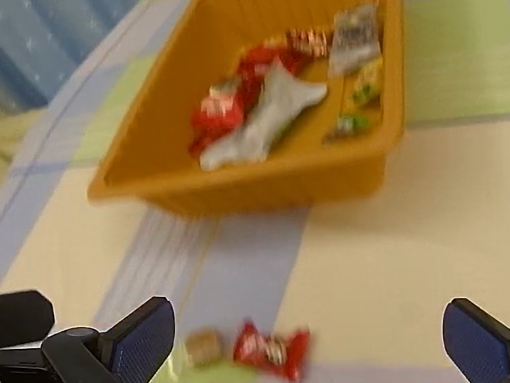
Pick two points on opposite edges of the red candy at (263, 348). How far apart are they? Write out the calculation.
Actual size ≈ 3.8 cm
Edges: (234, 343), (304, 357)
Size in the image = √((304 − 234)² + (357 − 343)²) = 71 px
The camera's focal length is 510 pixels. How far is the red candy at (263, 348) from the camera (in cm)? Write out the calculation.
Depth = focal length × actual size ÷ size in the image = 510 × 3.8 ÷ 71 = 27.3 cm
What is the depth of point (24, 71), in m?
1.162
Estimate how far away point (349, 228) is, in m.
0.314
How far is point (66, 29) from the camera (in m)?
1.020
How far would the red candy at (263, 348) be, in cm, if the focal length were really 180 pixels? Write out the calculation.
Depth = focal length × actual size ÷ size in the image = 180 × 3.8 ÷ 71 = 9.6 cm
